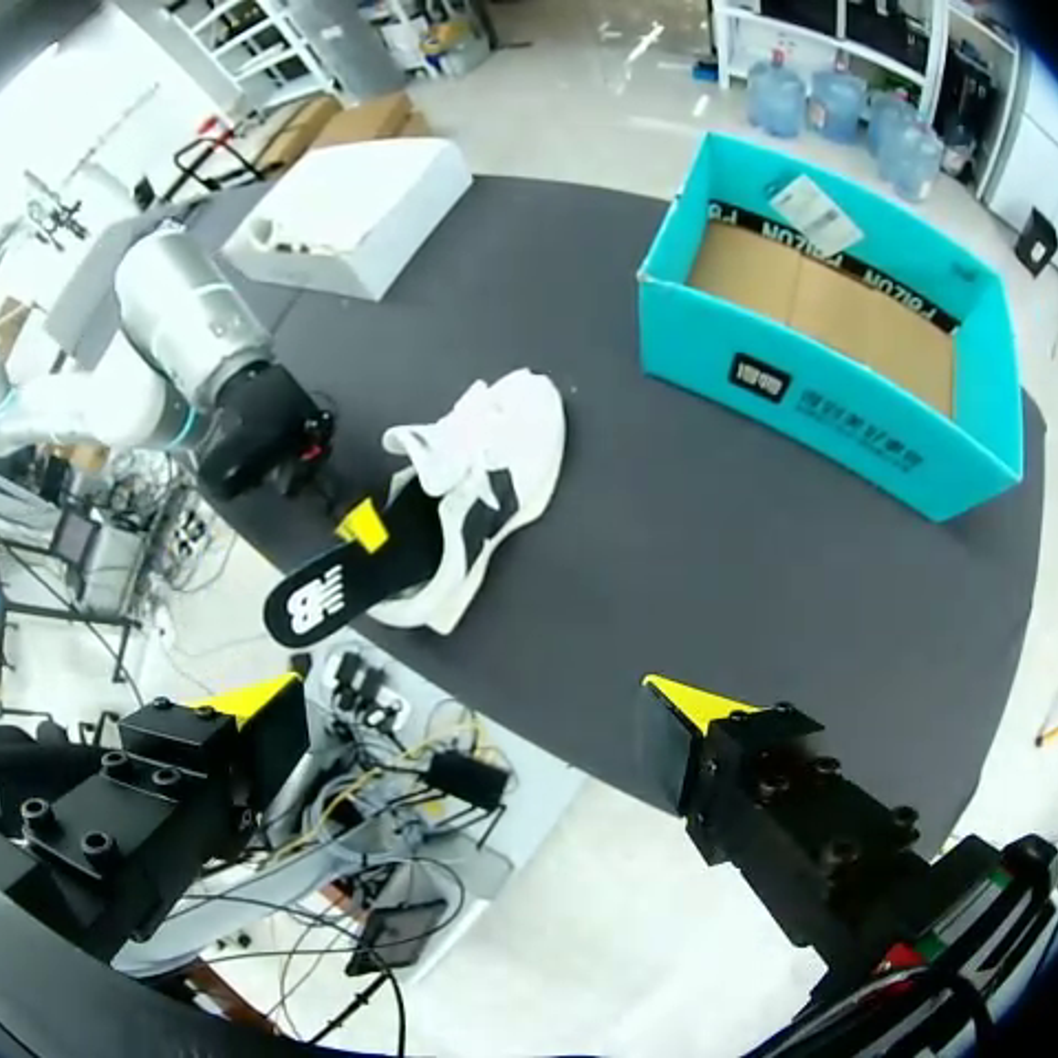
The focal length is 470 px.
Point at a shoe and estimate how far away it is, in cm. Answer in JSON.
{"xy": [488, 461], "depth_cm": 41.8}
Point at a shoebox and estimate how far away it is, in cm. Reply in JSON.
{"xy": [803, 303], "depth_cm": 41.8}
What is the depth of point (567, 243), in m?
0.549
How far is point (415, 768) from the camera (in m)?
1.080
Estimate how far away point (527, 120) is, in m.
1.780
